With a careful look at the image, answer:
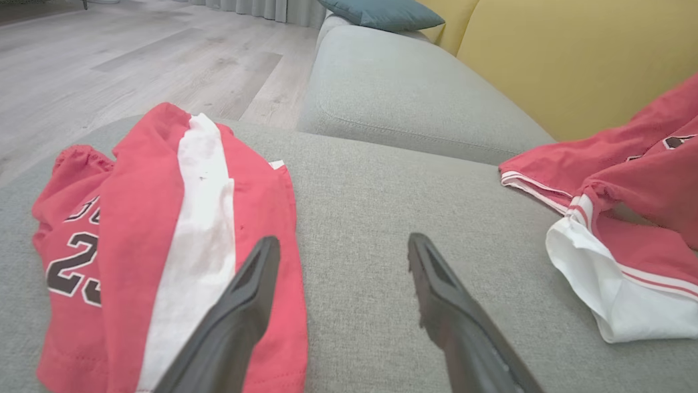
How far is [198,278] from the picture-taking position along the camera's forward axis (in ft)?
0.548

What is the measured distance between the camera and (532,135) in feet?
2.235

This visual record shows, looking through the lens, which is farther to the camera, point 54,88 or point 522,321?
point 54,88

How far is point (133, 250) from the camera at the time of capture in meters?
0.151

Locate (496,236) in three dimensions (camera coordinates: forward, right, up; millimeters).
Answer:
(286, 129, -35)

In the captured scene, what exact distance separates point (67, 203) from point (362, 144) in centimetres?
31.0

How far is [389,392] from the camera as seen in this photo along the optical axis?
0.538ft

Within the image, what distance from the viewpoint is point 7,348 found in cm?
14.7

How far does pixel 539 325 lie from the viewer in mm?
214

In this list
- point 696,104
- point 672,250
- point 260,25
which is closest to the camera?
point 672,250

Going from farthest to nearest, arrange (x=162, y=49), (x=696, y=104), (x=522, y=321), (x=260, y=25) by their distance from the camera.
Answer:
(x=260, y=25) > (x=162, y=49) > (x=696, y=104) > (x=522, y=321)

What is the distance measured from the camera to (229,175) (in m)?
0.247

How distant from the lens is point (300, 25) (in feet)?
10.986

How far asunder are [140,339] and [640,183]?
1.257 feet

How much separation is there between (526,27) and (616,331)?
106.7 centimetres

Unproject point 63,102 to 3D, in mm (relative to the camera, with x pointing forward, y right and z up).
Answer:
(1109, -998, 330)

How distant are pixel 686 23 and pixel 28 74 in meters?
1.971

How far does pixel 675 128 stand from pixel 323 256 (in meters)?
0.354

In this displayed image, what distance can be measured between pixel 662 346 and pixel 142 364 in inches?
12.86

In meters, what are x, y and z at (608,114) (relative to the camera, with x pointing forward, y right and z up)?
(0.650, 0.514, 0.162)

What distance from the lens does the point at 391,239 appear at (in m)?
0.257

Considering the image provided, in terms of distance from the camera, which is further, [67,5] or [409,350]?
[67,5]

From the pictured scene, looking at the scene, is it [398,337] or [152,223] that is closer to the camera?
[152,223]
